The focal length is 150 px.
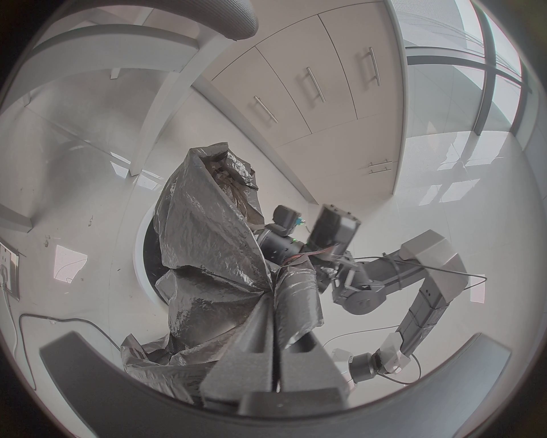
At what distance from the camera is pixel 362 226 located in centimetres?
109.1

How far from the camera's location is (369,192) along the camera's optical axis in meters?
1.056

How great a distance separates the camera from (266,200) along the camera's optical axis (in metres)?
0.844

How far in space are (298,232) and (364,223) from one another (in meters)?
0.549

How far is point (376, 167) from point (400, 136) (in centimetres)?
26.2

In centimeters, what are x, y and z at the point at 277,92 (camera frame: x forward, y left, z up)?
(46.5, -1.5, 49.3)

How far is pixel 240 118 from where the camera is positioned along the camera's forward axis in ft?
2.086

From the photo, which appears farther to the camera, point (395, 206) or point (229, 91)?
point (395, 206)

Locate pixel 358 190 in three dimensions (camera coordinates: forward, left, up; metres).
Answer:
(1.057, -0.670, 0.229)

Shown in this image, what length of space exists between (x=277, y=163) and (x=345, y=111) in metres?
0.545

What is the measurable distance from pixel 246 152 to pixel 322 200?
32.34 inches

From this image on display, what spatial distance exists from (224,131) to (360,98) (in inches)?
24.05

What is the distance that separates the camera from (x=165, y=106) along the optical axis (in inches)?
5.83

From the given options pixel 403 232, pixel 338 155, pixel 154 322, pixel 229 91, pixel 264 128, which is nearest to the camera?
pixel 154 322

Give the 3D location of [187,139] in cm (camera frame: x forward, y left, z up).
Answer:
(46.0, 31.8, 29.8)

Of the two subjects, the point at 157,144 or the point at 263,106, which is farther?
the point at 263,106

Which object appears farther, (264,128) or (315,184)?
(315,184)

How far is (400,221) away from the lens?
92.0 cm

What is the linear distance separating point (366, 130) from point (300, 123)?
12.47 inches

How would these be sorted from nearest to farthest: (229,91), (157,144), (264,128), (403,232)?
(157,144)
(229,91)
(264,128)
(403,232)

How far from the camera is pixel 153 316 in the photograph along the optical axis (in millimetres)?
292

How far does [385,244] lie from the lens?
94.6cm

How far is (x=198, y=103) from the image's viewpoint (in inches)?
19.52
